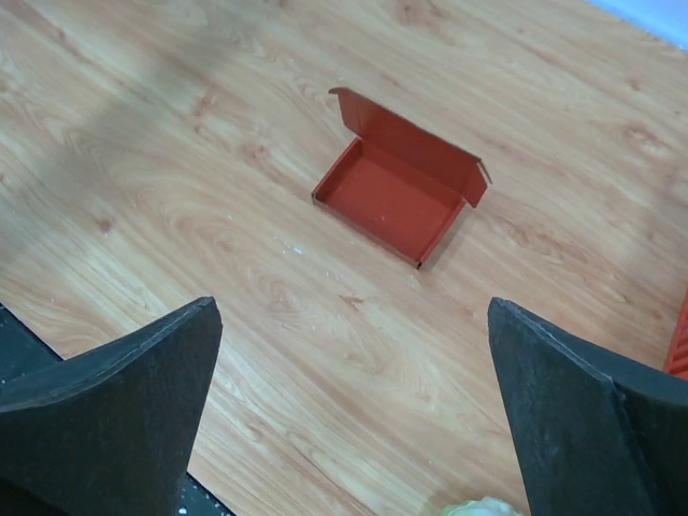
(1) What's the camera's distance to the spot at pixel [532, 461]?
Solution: approximately 114 mm
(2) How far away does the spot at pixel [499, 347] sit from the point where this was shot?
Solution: approximately 140 mm
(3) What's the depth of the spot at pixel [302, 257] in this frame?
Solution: approximately 457 mm
